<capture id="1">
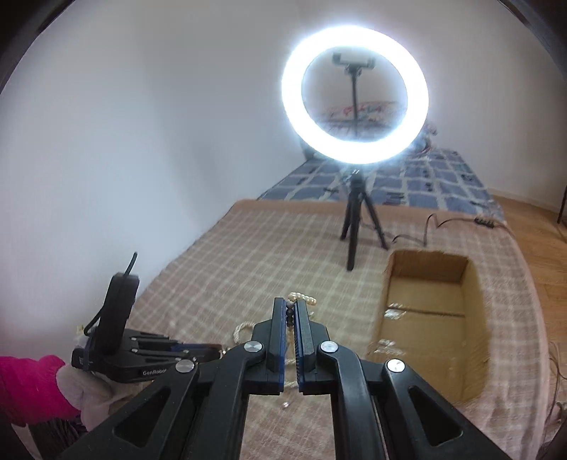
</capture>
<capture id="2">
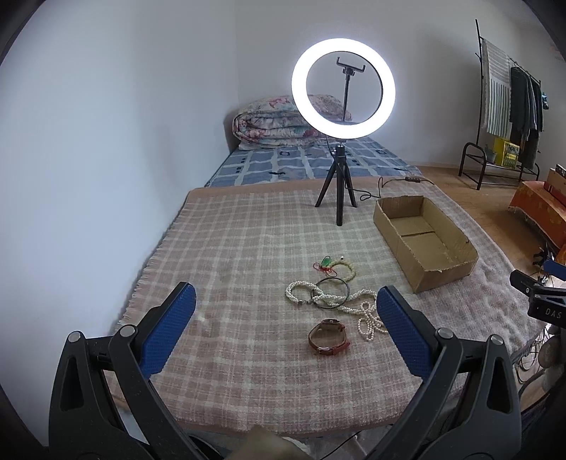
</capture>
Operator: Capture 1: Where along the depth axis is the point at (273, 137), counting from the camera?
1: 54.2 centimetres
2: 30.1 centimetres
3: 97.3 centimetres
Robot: 3
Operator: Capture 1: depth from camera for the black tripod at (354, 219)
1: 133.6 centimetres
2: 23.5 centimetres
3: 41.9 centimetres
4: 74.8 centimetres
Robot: 3
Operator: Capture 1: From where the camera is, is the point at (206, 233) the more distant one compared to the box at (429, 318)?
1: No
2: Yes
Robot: 2
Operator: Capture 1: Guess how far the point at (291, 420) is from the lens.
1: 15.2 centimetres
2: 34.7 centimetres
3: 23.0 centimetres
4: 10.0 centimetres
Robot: 3
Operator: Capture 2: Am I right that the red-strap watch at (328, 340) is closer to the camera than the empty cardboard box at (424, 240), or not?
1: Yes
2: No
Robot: 1
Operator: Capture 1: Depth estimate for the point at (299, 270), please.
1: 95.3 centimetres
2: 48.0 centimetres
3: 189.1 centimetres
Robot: 2
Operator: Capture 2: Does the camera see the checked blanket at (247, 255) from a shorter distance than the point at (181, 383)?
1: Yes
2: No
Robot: 2
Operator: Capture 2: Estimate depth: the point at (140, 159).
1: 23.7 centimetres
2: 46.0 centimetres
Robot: 2
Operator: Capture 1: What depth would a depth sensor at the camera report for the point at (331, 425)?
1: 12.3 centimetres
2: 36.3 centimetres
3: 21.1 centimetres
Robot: 3
